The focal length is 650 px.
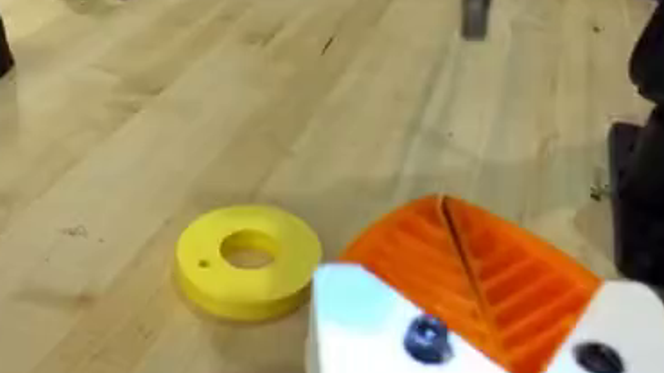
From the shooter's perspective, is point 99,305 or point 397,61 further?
point 397,61

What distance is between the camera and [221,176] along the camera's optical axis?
0.483 m

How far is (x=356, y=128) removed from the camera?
0.560 metres

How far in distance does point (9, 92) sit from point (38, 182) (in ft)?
0.475

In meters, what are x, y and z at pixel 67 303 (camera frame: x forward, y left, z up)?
(0.369, 0.153, -0.068)

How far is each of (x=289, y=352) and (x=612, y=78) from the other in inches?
19.36

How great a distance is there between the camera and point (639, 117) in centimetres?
62.1

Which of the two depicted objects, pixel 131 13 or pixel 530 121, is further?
pixel 131 13

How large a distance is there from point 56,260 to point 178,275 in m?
0.079

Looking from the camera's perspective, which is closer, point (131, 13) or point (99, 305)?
point (99, 305)

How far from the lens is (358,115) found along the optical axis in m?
0.577

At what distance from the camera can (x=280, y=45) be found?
68.4 centimetres

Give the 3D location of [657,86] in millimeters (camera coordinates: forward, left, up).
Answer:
(423, -202, 62)

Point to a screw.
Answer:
[428, 338]

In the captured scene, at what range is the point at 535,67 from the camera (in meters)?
0.690

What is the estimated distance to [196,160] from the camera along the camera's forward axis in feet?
1.633

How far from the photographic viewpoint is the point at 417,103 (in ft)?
1.987

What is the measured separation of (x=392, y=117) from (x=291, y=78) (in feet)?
0.363
